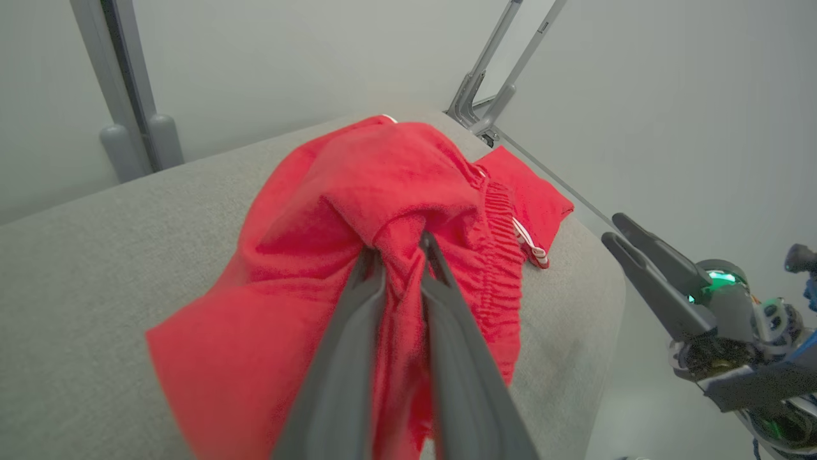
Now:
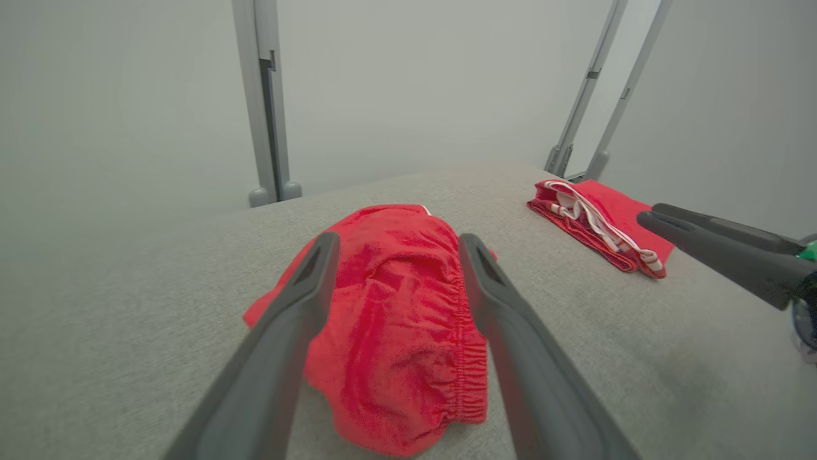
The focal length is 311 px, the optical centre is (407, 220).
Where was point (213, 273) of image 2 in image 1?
[87, 330]
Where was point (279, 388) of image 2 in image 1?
on the gripper
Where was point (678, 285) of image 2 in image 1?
[554, 270]
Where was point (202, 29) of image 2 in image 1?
out of view
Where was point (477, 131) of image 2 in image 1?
[393, 52]
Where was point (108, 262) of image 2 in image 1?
out of view
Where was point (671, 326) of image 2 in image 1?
[544, 316]
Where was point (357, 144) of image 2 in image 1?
[247, 66]
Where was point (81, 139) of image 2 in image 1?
out of view
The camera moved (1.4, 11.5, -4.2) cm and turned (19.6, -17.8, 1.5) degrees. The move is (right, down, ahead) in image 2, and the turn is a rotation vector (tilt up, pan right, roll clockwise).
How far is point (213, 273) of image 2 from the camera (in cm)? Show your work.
Same point in image 1: (87, 330)
Lens distortion: too large to triangulate
Estimated depth ≈ 27.4 cm
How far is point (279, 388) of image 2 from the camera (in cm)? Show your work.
Same point in image 1: it moves with the camera, so can't triangulate
Estimated depth ≈ 6.1 cm
